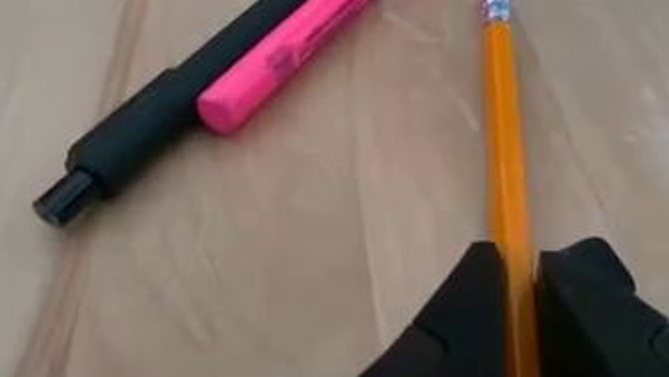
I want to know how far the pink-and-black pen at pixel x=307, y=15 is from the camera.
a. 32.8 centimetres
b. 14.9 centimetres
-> b. 14.9 centimetres
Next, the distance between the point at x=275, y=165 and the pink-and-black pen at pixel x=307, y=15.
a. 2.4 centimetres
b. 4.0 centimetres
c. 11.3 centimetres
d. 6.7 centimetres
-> b. 4.0 centimetres
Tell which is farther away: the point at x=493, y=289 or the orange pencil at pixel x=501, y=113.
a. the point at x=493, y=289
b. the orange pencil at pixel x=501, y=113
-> b. the orange pencil at pixel x=501, y=113
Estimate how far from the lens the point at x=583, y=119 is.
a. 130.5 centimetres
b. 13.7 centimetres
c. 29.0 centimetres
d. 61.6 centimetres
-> b. 13.7 centimetres
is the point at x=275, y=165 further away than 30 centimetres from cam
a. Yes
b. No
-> b. No
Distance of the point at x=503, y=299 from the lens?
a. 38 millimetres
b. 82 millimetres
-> b. 82 millimetres
